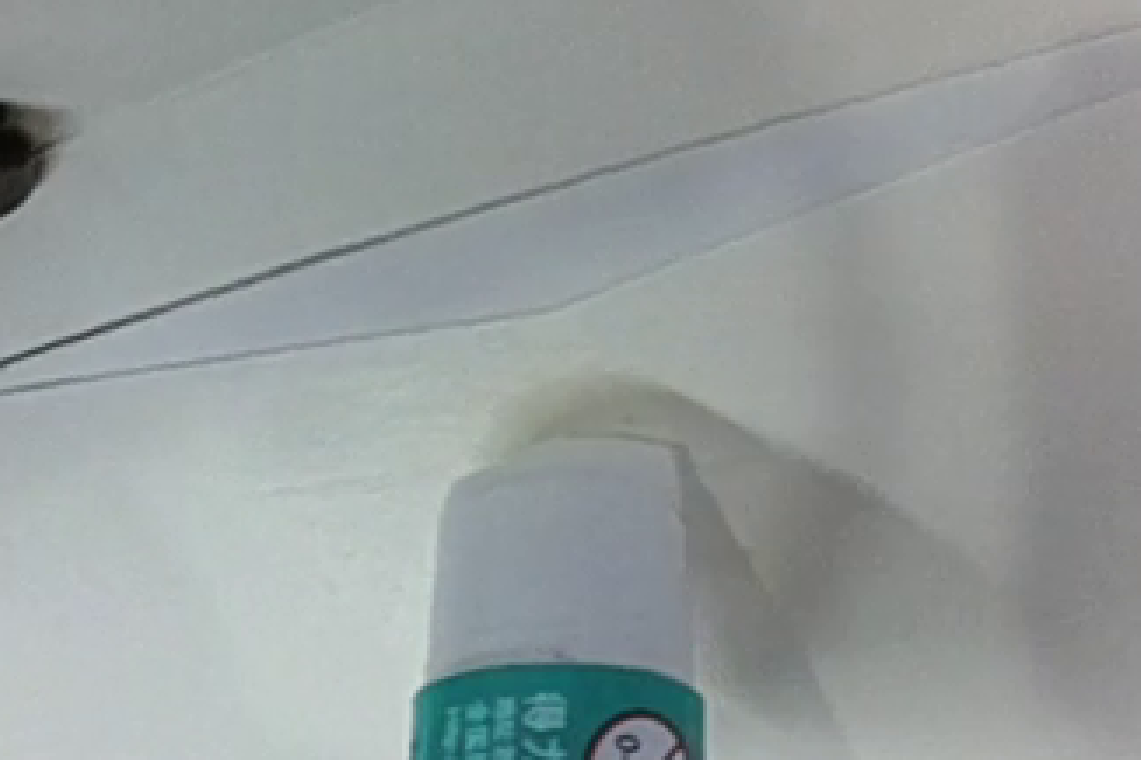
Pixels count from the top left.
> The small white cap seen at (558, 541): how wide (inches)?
0.8 in
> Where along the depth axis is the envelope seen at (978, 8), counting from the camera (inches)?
3.4 in
